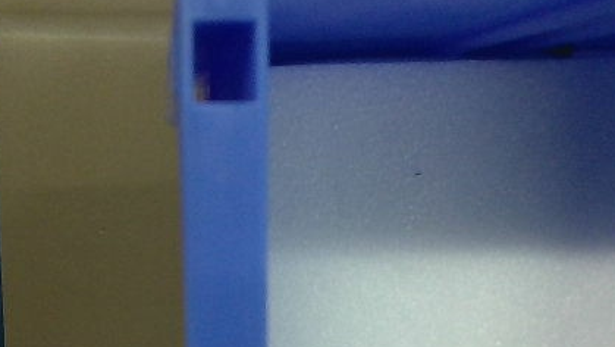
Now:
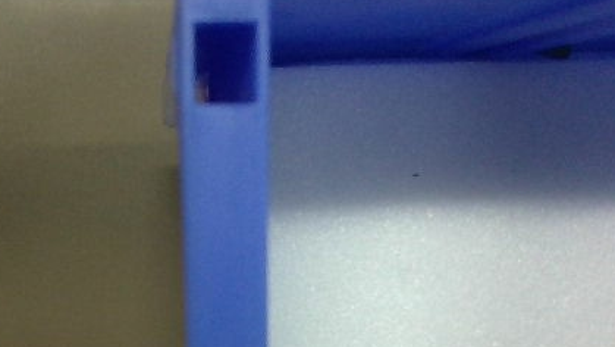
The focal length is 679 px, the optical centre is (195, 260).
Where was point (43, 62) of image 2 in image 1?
out of view
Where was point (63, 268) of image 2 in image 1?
out of view
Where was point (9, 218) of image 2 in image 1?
out of view
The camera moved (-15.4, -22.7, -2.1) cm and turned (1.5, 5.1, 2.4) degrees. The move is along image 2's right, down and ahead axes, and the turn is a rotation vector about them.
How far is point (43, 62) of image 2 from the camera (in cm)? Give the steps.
In image 1: out of view, so can't triangulate
Estimated depth ≈ 27.1 cm
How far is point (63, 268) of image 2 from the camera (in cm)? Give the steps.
In image 1: out of view, so can't triangulate
Estimated depth ≈ 28.7 cm
